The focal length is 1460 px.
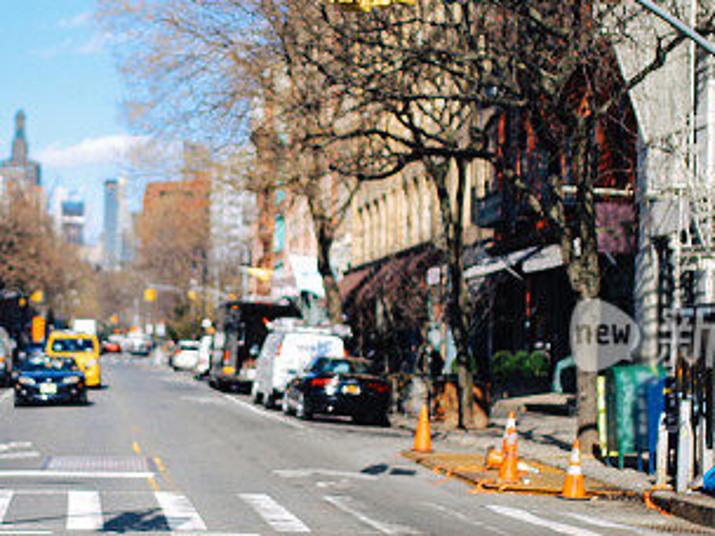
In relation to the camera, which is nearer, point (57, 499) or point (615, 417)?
point (57, 499)

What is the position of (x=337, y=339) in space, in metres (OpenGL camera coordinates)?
(-0.58, -2.01, -41.00)

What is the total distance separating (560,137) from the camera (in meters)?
28.7

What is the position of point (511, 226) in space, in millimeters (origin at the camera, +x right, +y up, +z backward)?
(4264, 1136, -42309)

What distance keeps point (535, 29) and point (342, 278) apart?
46.4 m

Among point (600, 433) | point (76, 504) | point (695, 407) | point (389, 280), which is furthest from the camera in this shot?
point (389, 280)

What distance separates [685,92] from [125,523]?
23.4m

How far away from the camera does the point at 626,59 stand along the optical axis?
36.3 metres

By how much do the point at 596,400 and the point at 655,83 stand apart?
1349cm

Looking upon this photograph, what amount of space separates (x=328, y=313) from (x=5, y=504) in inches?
1261

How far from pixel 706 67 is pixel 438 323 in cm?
955

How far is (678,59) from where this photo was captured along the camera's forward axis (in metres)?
34.5

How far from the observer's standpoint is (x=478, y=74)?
81.7ft

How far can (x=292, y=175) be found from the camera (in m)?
35.7

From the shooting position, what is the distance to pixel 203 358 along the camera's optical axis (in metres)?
78.1

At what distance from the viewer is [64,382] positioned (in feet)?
128

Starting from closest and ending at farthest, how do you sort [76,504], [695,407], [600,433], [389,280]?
[76,504] < [695,407] < [600,433] < [389,280]

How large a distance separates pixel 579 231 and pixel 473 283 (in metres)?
17.9

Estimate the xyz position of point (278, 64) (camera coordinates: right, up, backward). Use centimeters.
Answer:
(-183, 464, -3367)

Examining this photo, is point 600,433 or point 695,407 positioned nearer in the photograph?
point 695,407

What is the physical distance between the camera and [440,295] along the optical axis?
127ft

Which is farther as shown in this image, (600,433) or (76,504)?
(600,433)

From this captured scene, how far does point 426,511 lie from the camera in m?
16.8
